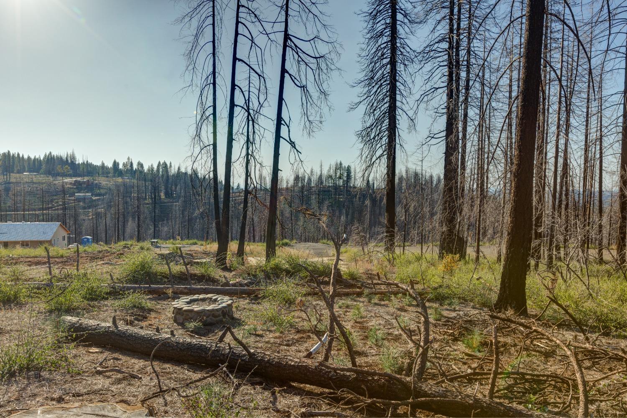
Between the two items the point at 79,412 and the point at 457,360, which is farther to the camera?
the point at 457,360

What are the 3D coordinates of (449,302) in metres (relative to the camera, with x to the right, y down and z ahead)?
(2.86, 1.96, 6.62)

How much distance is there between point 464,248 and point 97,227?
84.7m

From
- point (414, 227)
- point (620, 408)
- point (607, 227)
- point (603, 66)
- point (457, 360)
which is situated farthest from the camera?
point (414, 227)

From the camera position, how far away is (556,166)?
742 cm

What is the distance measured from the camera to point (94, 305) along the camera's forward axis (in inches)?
240

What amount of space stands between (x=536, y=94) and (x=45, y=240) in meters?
45.1

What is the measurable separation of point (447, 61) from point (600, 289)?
799cm

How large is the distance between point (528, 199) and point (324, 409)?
15.3 ft

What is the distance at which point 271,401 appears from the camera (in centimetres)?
283

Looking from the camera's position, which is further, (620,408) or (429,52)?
(429,52)

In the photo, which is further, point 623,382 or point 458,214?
point 458,214

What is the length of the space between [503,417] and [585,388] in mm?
554

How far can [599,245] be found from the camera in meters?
7.79

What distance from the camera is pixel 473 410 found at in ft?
7.63

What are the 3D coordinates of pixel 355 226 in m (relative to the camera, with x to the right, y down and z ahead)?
(1.49, 0.62, 11.27)

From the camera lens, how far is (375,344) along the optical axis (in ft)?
14.4

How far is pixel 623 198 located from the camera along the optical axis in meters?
7.66

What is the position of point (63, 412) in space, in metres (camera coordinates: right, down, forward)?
(-1.77, 1.44, 2.22)

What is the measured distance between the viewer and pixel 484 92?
20.2ft

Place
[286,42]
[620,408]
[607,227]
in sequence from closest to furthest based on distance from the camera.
[620,408], [607,227], [286,42]

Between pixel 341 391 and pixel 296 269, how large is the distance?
6733 millimetres

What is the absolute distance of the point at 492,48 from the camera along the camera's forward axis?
5.14 meters
